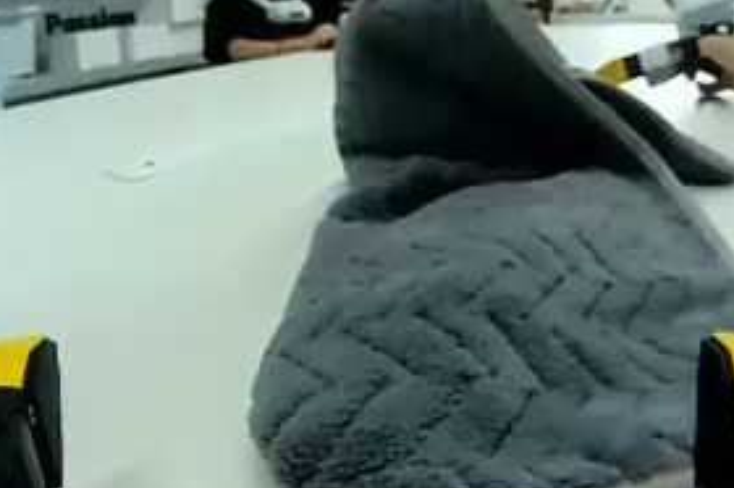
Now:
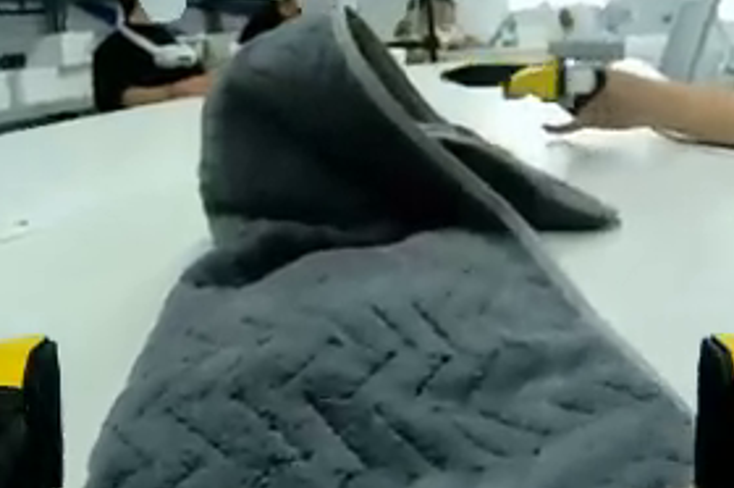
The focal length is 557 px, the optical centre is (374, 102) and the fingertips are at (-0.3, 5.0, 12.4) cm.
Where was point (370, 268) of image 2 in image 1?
[526, 201]
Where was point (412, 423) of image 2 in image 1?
[585, 346]
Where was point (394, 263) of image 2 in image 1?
[548, 197]
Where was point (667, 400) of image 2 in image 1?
out of view
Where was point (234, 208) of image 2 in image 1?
[372, 149]
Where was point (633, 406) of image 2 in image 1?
out of view
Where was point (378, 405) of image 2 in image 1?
[554, 326]
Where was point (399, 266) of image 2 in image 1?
[554, 199]
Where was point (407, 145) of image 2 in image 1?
[550, 86]
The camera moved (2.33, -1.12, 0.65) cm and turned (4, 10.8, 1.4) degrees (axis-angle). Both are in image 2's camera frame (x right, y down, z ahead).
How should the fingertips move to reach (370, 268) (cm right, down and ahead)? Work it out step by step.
Same point in image 1: (526, 201)
Lens distortion: too large to triangulate
Depth by eye ≈ 20.7 cm
Right of the camera ≈ -0.1 cm
Down from the camera ≈ 6.4 cm
From the fingertips = (right, down, depth) − fingertips = (-0.1, 6.4, 20.7) − (-0.3, 5.0, 12.4) = (0.2, 1.4, 8.3) cm
Between the fingers? no
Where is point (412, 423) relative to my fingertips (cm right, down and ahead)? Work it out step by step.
Same point in image 1: (585, 346)
Lens distortion: too large to triangulate
Depth by eye ≈ 13.4 cm
Right of the camera ≈ 1.0 cm
Down from the camera ≈ 8.8 cm
From the fingertips = (right, down, depth) − fingertips = (1.0, 8.8, 13.4) − (-0.3, 5.0, 12.4) = (1.3, 3.8, 1.0) cm
Between the fingers? no
